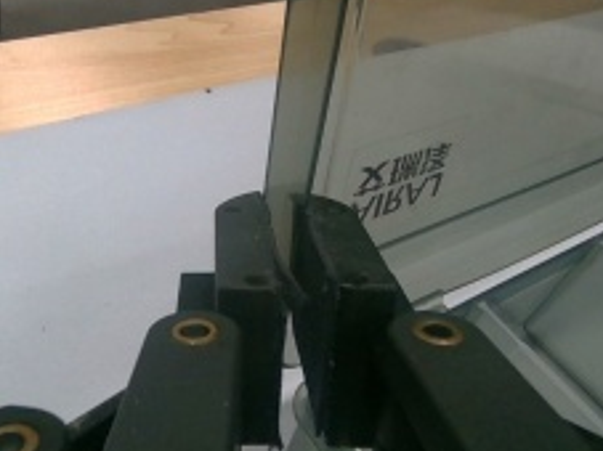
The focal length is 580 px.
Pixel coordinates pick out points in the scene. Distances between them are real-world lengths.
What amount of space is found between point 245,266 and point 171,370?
25 mm

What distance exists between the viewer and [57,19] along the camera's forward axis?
5.094 ft

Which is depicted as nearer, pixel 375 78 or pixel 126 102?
pixel 375 78

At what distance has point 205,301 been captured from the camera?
8.7cm

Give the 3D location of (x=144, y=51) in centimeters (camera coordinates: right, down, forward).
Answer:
(-8.3, -9.2, 29.8)

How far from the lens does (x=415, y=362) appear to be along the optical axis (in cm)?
6.7

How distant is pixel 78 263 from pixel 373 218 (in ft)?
0.301

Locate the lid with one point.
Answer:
(521, 118)

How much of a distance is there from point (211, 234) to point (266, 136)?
61mm

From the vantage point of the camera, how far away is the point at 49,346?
14.7cm

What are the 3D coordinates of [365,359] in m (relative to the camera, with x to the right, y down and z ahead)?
(0.008, 0.018, 0.079)

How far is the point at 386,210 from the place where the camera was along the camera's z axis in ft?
0.447

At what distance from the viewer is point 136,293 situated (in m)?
0.166

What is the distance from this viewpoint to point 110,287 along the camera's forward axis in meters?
0.165

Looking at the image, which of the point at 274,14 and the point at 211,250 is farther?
the point at 274,14

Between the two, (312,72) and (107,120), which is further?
(107,120)

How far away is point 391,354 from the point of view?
0.071 m
